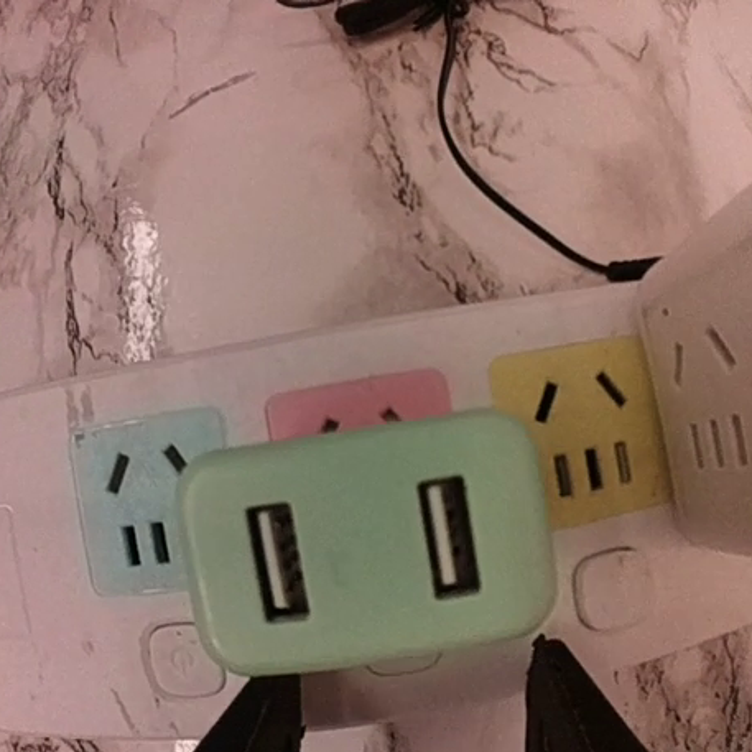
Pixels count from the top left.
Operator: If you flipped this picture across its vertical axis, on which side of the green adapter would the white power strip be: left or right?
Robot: right
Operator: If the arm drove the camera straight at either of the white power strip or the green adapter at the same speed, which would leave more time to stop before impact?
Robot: the white power strip
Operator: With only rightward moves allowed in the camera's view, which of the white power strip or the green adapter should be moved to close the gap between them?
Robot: the white power strip
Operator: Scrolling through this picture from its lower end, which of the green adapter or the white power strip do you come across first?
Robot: the white power strip
